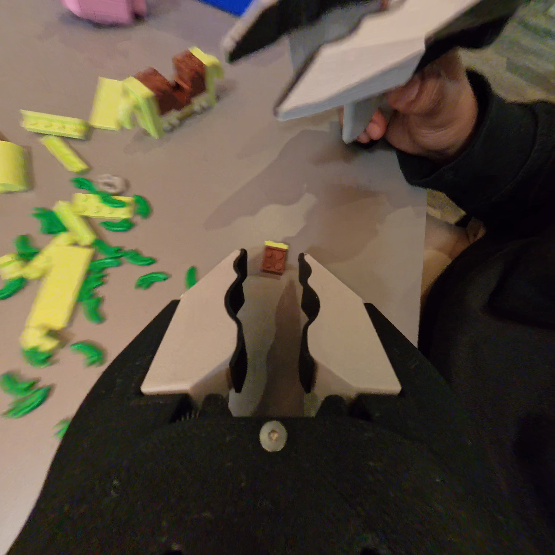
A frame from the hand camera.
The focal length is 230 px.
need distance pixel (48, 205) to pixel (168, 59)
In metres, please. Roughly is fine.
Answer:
Around 0.17 metres, point to point.
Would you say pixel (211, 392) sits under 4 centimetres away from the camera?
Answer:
nope
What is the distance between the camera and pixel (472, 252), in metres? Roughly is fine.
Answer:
0.22 metres.
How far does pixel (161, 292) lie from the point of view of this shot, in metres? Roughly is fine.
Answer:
I'd say 0.15 metres.
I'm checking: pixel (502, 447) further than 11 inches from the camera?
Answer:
nope
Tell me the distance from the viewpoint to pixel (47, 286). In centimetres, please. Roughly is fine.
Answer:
Estimated at 13 centimetres.
